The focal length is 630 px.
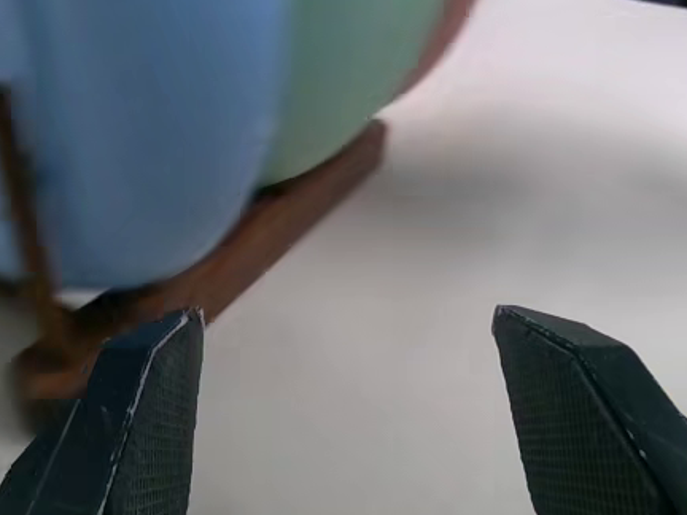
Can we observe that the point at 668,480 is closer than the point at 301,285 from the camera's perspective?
Yes

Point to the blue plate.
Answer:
(100, 48)

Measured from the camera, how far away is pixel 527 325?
9.4 centimetres

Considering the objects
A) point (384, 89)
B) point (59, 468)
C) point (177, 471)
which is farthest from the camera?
point (384, 89)

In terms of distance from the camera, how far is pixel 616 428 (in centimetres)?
6.8

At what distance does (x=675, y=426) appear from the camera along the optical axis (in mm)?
68

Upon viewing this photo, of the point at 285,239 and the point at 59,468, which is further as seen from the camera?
the point at 285,239

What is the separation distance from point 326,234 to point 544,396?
0.177 meters

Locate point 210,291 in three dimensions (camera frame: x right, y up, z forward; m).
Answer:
(-0.043, -0.011, 0.200)

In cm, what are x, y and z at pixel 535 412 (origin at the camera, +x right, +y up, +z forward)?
(2.7, -2.2, 9.1)

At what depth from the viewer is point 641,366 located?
0.076m

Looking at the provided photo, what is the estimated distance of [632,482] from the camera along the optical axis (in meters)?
0.065

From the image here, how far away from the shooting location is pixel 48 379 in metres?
0.158

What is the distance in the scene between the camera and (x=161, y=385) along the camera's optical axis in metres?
0.077

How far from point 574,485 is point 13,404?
6.22 inches

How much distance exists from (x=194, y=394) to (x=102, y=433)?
0.105 ft

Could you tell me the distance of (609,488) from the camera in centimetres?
6.9
